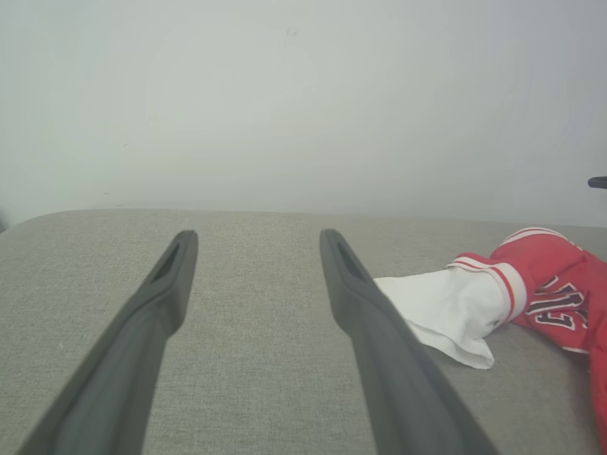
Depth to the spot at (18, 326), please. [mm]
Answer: 237 millimetres.
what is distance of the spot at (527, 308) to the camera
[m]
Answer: 0.286 metres.
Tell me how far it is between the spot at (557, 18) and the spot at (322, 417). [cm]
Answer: 73.2 centimetres.
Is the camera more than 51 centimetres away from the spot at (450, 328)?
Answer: No.
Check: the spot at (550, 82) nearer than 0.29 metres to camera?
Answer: No.
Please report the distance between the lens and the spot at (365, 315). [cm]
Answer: 7.5 centimetres.
